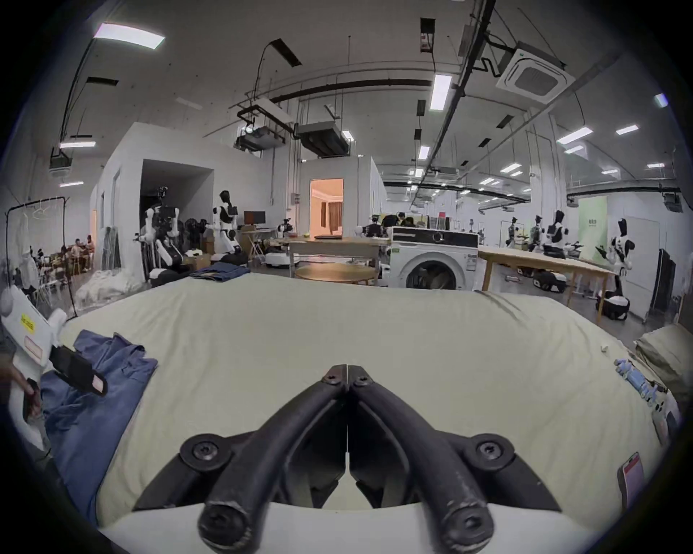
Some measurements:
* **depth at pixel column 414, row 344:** 1.5 ft.
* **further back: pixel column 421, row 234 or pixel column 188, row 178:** Pixel column 188, row 178.
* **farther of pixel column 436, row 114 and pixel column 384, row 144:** Pixel column 384, row 144.
